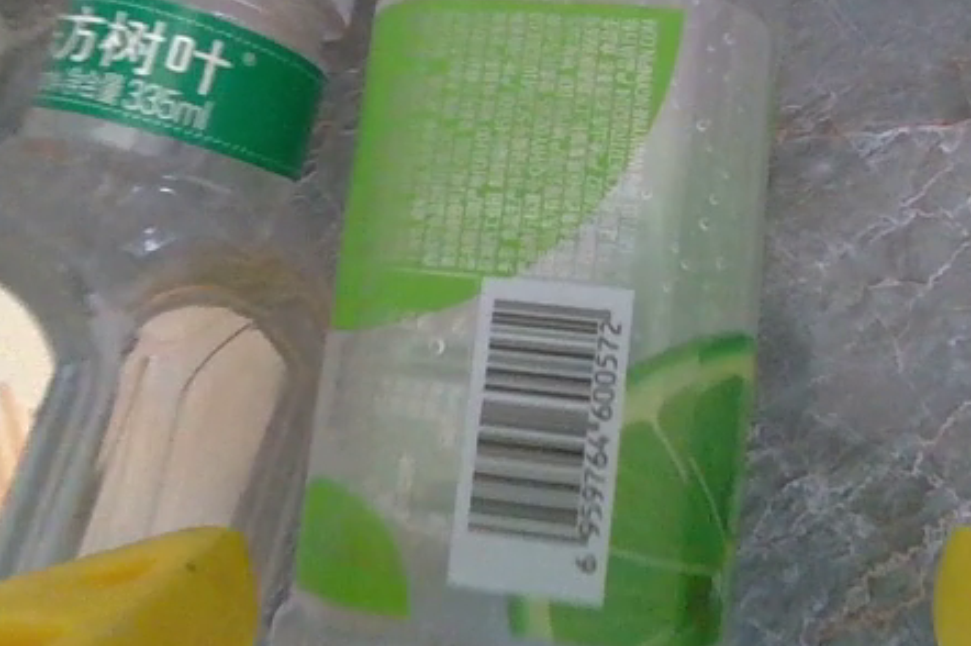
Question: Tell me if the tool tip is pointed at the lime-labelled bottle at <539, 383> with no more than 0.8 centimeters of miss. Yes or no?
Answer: no

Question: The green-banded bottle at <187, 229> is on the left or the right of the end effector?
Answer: left

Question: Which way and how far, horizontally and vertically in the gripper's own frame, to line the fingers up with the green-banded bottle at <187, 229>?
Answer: left 0.056 meters, up 0.022 meters

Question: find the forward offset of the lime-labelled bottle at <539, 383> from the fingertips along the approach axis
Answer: 0.010 meters

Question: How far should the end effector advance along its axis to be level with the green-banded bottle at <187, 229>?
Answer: 0.039 meters

